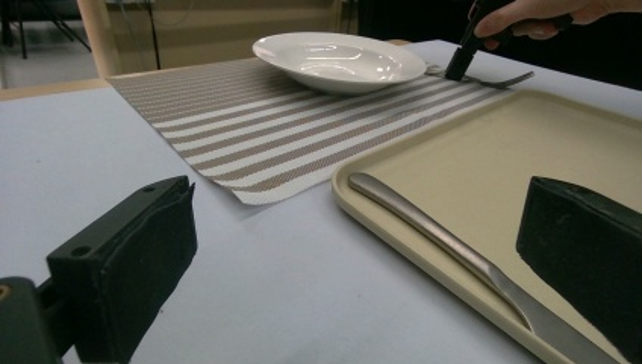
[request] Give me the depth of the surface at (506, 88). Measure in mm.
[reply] 469 millimetres
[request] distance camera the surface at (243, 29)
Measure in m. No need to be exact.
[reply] 1.60 metres
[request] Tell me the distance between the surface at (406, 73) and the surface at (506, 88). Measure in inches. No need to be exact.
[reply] 7 inches
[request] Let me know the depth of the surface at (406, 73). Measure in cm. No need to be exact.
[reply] 39 centimetres
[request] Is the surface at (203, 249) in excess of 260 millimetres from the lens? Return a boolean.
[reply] false
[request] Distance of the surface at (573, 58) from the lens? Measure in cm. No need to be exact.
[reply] 89 centimetres
